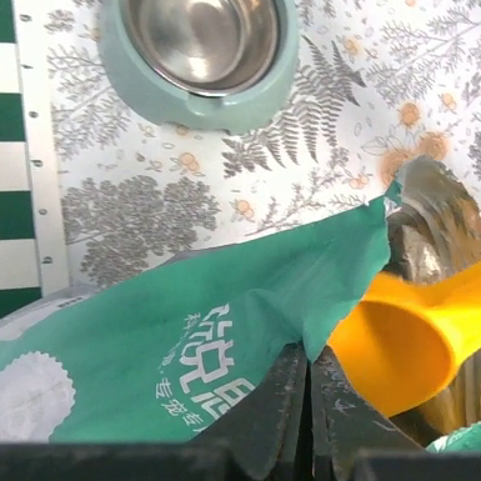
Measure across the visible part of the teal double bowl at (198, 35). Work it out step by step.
Actual size ≈ 14.9 cm
Edge pixels: (101, 56), (296, 56)
Apparent size = 296 − 101 = 195 px
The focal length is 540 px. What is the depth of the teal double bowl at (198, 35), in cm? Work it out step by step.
Distance = focal length × actual size ÷ apparent size = 540 × 14.9 ÷ 195 = 41.3 cm
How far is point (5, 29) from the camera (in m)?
0.401
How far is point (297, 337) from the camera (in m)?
0.141
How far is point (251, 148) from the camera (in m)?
0.462
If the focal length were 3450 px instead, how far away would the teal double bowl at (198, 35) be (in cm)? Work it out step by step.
Distance = focal length × actual size ÷ apparent size = 3450 × 14.9 ÷ 195 = 263.6 cm
